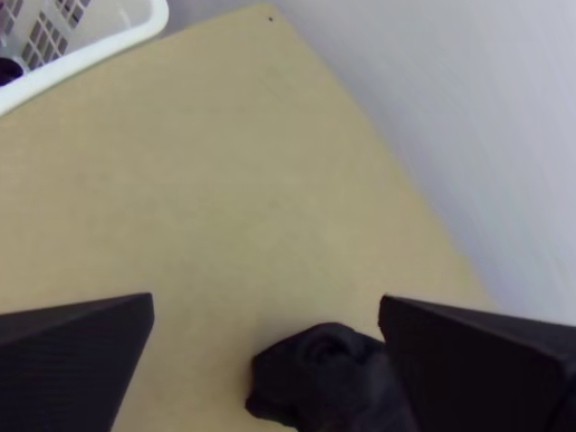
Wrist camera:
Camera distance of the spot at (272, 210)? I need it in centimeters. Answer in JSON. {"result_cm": 30.4}
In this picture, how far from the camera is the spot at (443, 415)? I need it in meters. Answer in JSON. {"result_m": 0.074}
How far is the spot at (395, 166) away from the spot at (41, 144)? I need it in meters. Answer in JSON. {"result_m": 0.381}
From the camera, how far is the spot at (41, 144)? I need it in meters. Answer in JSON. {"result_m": 0.200}
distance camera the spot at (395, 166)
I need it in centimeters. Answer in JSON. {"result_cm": 45.4}
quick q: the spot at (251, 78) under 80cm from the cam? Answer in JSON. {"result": true}
